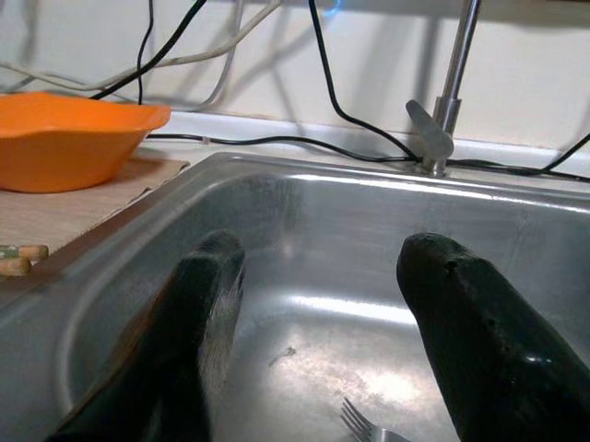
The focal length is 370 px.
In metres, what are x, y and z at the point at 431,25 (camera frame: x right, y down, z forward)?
(0.162, -0.232, 0.439)

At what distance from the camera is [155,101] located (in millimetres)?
512

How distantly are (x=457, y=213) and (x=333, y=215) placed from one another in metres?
0.14

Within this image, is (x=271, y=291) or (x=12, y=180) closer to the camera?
(x=12, y=180)

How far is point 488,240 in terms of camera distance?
0.42 m

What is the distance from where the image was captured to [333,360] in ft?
1.30

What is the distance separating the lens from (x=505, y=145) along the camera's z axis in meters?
0.48

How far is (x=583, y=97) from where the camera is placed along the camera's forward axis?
45.1 cm

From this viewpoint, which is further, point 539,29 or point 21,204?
point 539,29

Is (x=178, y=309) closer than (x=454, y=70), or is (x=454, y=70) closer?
(x=178, y=309)

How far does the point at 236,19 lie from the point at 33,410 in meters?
0.46

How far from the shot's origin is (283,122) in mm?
504

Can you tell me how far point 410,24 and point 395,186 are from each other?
20.2 cm

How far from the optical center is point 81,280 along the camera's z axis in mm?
182

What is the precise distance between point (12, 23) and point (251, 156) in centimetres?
38.0

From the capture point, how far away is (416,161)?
1.546 feet

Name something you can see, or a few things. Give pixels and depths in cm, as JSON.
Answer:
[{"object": "fork", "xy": [364, 426], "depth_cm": 33.1}]

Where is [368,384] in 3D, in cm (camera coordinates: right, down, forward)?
(7.3, 16.9, 37.4)
